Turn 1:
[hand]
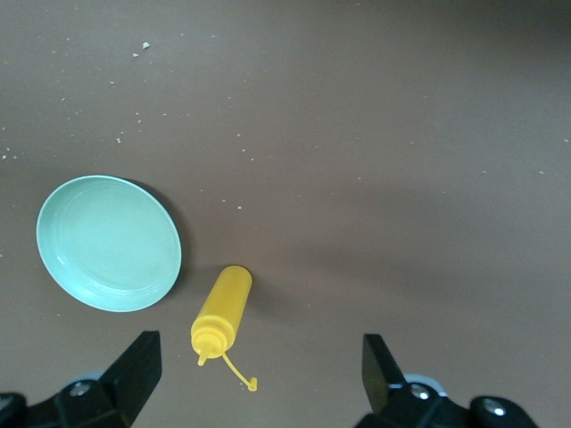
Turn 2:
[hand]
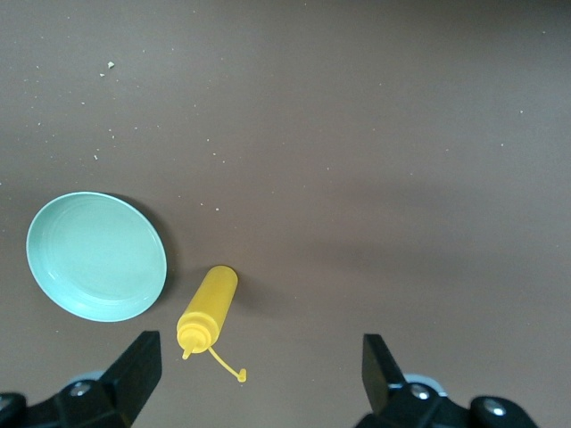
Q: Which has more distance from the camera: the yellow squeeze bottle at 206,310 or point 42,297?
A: Point 42,297.
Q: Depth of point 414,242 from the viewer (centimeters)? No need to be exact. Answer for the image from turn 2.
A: About 49 centimetres.
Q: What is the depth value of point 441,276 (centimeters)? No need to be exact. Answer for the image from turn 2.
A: About 51 centimetres.
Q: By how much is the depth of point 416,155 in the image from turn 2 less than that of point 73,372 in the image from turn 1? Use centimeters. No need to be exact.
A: 10 centimetres.
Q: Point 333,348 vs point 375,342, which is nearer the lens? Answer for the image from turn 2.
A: Point 375,342.
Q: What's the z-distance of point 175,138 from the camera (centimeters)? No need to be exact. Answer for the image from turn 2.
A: About 46 centimetres.
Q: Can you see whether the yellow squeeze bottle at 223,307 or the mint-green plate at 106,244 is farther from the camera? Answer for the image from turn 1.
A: The mint-green plate.
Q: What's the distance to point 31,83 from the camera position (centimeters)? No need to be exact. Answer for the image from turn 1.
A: About 43 centimetres.
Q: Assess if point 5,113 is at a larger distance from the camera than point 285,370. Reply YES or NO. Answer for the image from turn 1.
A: NO.
